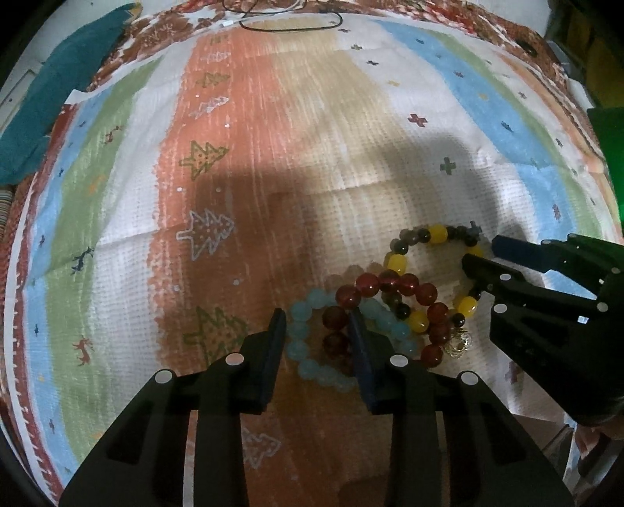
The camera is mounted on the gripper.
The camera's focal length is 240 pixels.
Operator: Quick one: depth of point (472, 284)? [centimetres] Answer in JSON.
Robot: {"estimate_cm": 13.8}
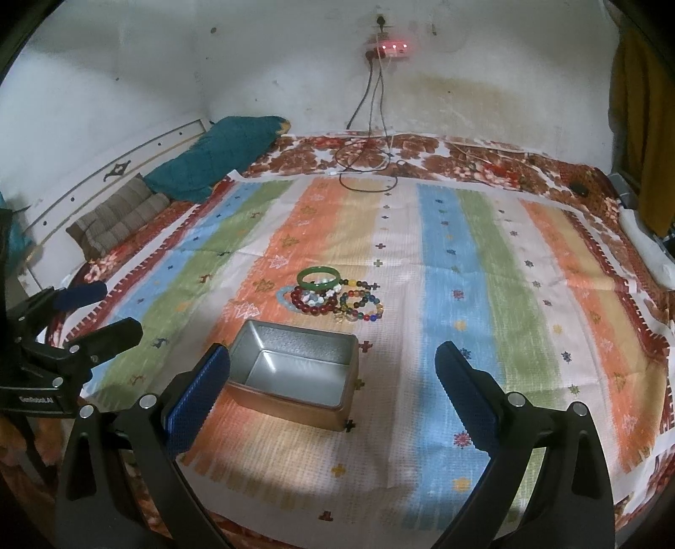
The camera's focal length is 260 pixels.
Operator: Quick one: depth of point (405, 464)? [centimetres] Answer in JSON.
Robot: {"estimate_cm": 21.1}
